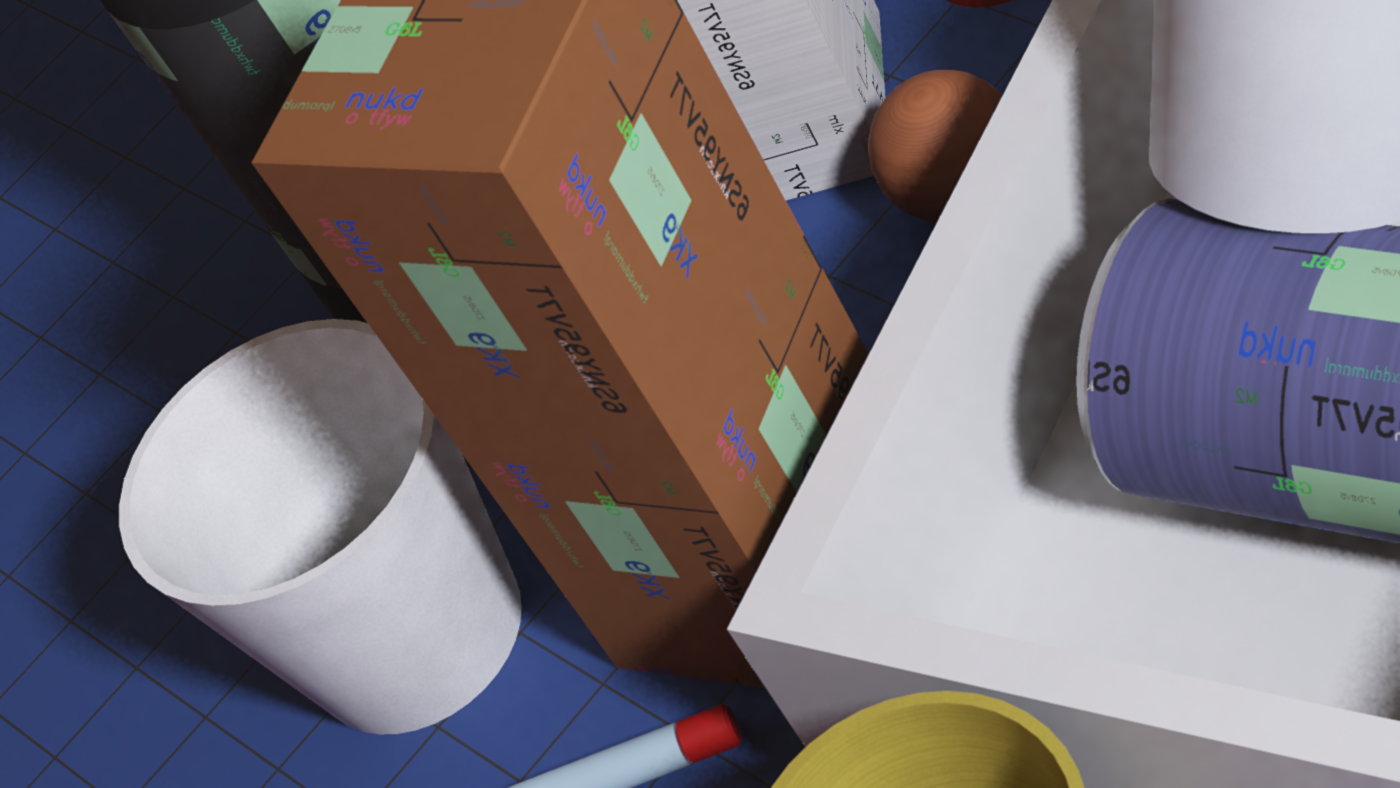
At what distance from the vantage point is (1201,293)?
72.4 centimetres

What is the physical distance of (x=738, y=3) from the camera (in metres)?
0.845

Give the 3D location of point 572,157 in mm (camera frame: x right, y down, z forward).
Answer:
(-27, -51, 663)

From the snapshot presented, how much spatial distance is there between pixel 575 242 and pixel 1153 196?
0.231m

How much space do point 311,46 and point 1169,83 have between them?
0.233 meters

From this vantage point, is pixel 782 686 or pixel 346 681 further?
pixel 346 681

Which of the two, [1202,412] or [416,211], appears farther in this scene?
[1202,412]

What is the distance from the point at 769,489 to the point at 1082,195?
0.410ft

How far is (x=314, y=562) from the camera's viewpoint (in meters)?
0.862

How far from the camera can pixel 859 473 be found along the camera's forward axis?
2.399ft

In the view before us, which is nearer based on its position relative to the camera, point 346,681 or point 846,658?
point 846,658

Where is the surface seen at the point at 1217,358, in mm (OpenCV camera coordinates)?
(120, -8, 718)

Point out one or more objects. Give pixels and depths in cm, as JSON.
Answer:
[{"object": "box", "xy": [579, 291], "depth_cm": 66.9}, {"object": "cup", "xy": [296, 498], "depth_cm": 85.2}]

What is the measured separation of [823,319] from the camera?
30.22 inches

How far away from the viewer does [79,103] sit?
106.4 cm

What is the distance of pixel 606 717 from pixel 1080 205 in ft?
0.599

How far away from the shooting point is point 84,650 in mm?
901

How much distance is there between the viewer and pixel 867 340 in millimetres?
860
